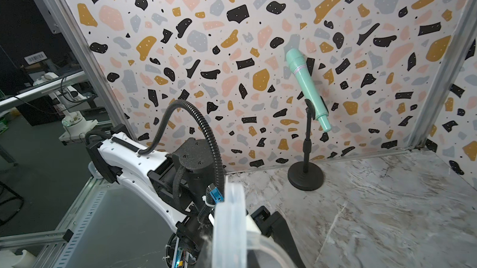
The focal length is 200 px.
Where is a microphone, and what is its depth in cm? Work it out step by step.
Position in the image: (296, 62)
Opposite edges: (290, 49), (327, 131)
Span in pixels = √((327 − 290)² + (131 − 49)²) = 90 px
Actual span ≈ 23.1 cm
Depth = focal length × actual span / span in pixels = 200 × 23.1 / 90 = 51.3 cm
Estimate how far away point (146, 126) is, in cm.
71.7
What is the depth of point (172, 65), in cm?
60.5
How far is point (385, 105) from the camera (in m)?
0.672
